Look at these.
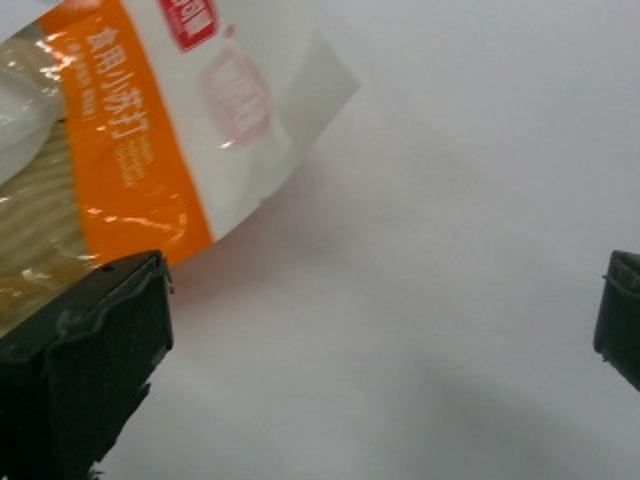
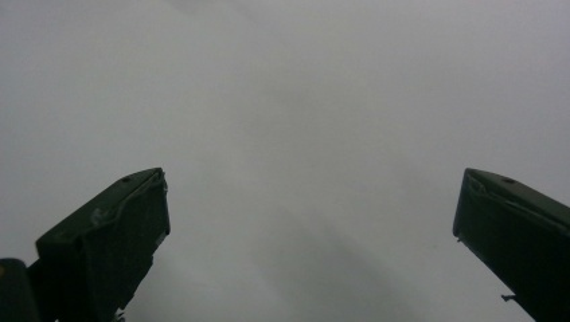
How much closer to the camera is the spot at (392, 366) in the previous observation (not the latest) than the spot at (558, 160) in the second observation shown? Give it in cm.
2.7 centimetres.
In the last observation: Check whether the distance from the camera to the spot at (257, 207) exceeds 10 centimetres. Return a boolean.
True
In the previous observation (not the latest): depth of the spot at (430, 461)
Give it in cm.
13.8 centimetres.
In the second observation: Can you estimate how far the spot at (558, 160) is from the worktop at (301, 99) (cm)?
16.4 centimetres.
